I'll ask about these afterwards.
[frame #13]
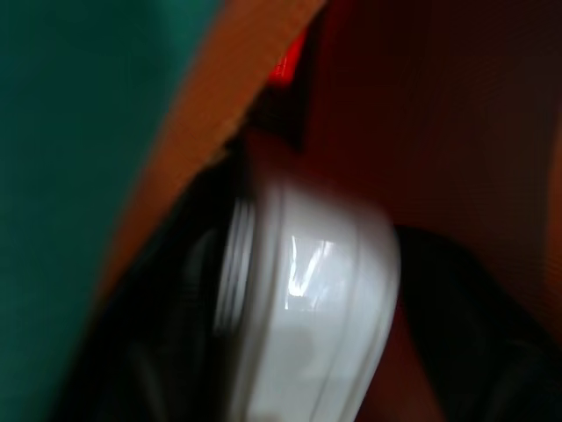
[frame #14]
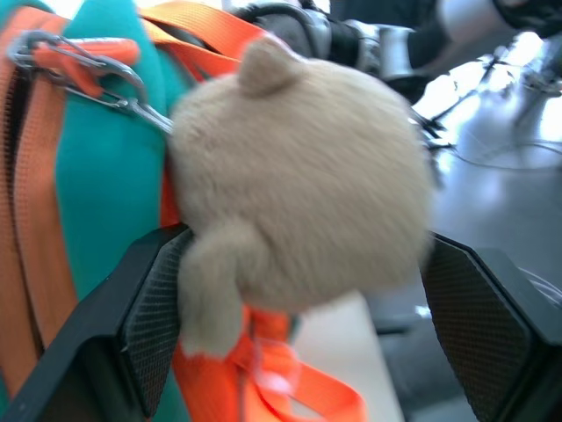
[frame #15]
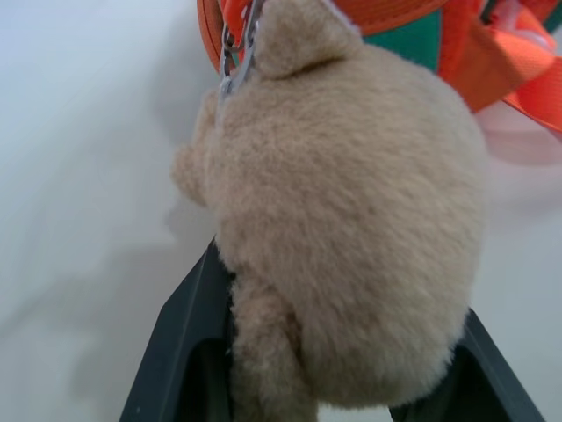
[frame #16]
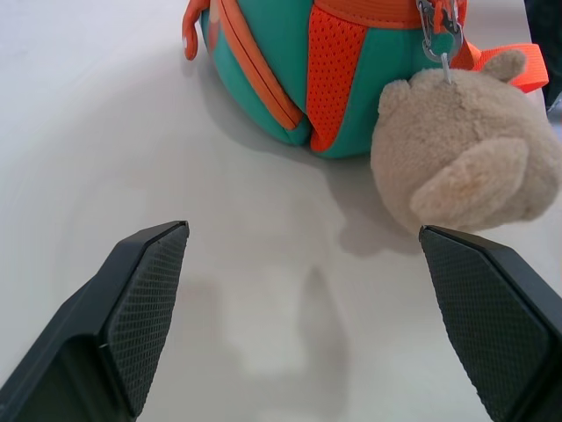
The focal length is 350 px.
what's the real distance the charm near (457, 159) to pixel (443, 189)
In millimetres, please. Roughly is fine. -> ~13 mm
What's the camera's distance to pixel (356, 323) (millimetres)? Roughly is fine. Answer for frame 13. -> ~67 mm
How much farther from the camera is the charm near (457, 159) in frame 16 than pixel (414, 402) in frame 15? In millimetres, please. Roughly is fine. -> 65 mm
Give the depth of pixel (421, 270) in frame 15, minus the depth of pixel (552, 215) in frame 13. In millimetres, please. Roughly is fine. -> -22 mm
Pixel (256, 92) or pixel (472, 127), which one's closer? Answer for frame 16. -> Pixel (472, 127)
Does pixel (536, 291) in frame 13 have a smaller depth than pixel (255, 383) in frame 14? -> Yes
